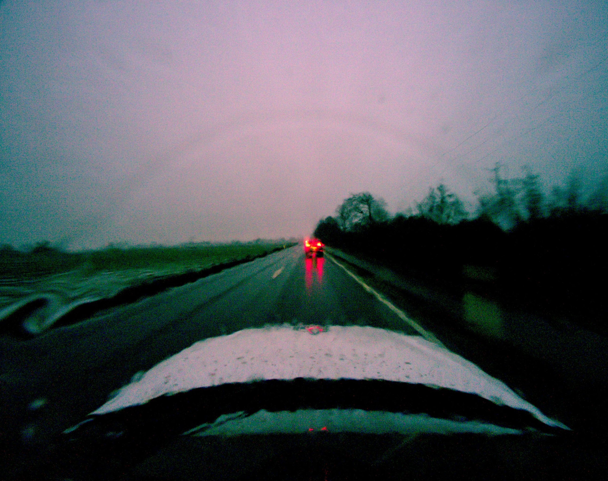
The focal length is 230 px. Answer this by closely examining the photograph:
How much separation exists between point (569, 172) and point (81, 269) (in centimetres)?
5902

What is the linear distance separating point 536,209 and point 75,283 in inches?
1679

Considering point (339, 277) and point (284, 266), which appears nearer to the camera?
point (339, 277)

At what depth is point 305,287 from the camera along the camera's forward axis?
7396 mm

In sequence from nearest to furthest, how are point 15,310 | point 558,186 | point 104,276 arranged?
point 15,310 → point 104,276 → point 558,186

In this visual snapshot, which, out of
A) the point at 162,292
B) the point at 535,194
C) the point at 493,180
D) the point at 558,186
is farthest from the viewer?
the point at 493,180

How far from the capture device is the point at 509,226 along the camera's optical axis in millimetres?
25938

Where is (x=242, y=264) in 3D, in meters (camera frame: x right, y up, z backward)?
(-5.36, -1.99, -18.47)

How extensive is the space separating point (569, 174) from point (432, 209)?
25.2 meters

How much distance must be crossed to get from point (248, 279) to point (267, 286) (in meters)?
2.11

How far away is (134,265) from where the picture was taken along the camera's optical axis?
100 ft

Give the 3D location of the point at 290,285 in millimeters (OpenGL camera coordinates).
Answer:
(-601, -1583, -7842)

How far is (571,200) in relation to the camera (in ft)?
77.5

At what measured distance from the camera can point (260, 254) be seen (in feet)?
103

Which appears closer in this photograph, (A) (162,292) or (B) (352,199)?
(A) (162,292)

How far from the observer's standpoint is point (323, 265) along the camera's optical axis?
22241mm

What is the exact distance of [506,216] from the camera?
26.4 metres

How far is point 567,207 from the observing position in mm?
21526

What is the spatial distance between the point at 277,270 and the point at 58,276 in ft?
80.9

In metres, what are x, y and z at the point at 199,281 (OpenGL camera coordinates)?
(-4.81, -1.83, -10.02)

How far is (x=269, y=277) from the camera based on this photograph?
990 centimetres

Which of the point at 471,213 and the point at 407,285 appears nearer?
the point at 407,285

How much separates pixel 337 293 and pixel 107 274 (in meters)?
24.8
